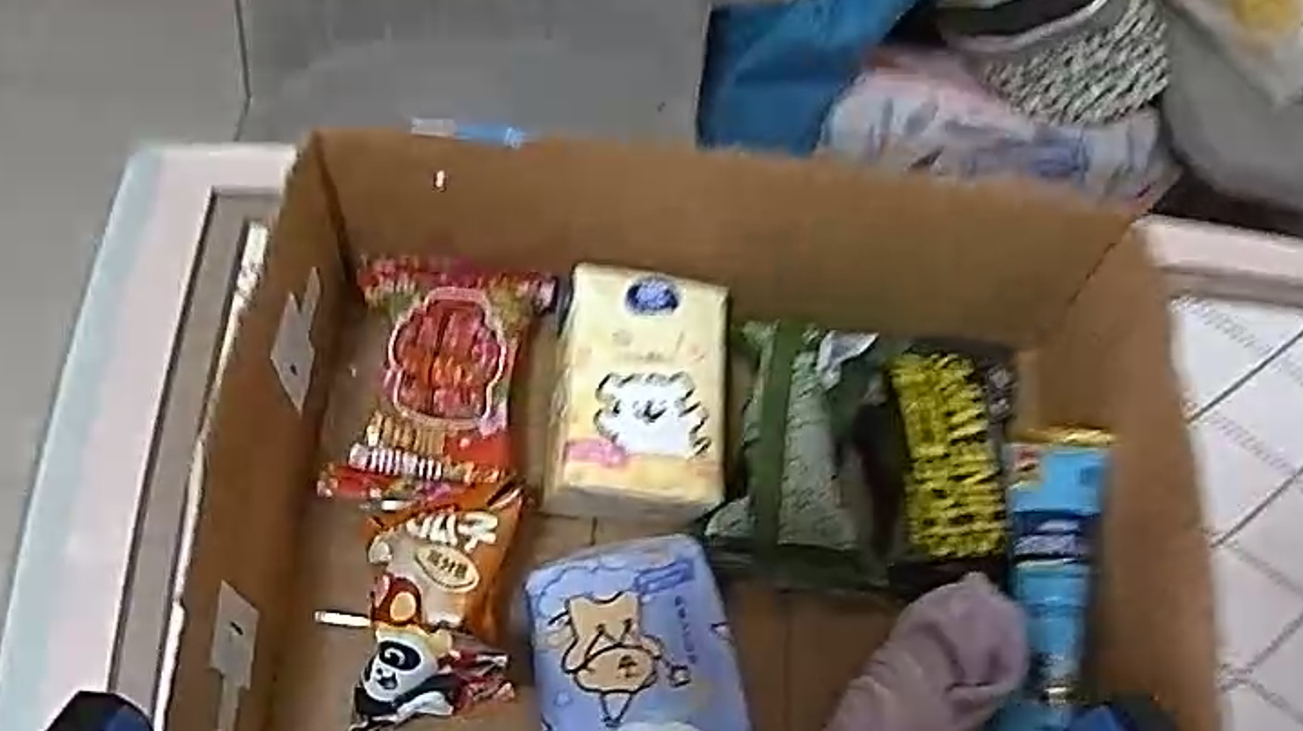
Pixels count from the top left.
The way the lilac cloth at 957,650 must go, vertically in the frame, to land at the yellow tissue pack at 645,347 is up.
With respect to the lilac cloth at 957,650, the yellow tissue pack at 645,347 is positioned to the left in the frame.
In this photo, the way the cardboard box at 1048,274 must go, left or right, to reach the yellow tissue pack at 645,347 is left.
Carrying the cardboard box at 1048,274 to the light blue tube pack at 645,715 means a horizontal move to the left in the frame.
With the camera unmoved, the horizontal direction the red snack bag at 452,314 must move in to be centred is right.
The way the lilac cloth at 957,650 must go, vertically in the frame, to land at the cardboard box at 1048,274 is up.
The light blue tube pack at 645,715 is the target; the vertical direction the red snack bag at 452,314 needs to travel in the image is down.
